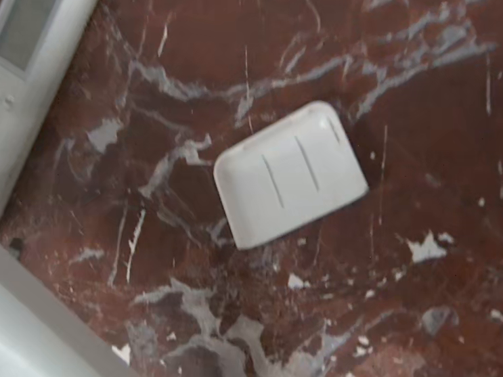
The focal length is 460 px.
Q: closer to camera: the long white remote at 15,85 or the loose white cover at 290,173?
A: loose white cover
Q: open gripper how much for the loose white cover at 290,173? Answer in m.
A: 0.055
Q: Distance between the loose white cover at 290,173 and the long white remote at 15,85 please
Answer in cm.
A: 15.2
